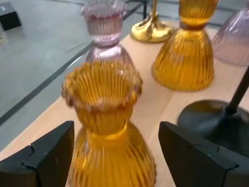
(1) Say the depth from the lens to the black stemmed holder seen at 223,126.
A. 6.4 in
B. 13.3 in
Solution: A
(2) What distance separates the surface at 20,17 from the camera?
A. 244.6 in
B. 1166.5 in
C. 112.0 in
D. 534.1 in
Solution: C
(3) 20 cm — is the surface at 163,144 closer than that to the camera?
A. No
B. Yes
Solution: B
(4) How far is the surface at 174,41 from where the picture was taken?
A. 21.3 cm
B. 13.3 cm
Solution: A
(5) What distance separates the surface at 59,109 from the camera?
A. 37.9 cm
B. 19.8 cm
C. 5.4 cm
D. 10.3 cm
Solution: B
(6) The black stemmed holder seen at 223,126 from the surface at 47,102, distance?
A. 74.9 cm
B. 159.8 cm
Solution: B
